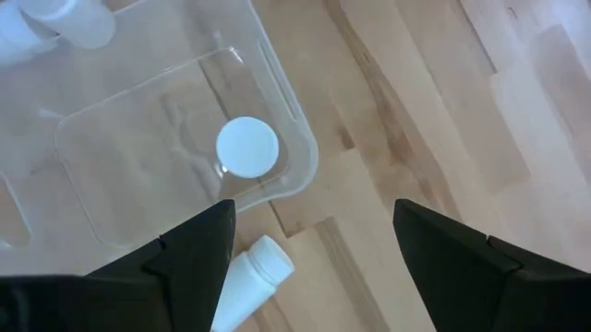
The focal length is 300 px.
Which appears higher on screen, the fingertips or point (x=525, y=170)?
Point (x=525, y=170)
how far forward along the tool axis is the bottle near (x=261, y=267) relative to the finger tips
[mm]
82 millimetres
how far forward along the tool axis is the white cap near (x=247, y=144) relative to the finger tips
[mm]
77 millimetres
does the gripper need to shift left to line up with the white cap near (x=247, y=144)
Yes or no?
Yes
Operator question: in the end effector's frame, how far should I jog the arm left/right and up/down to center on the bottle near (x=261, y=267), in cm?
Left: 3.4 centimetres / down: 9.1 centimetres
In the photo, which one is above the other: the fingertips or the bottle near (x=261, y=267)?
The fingertips
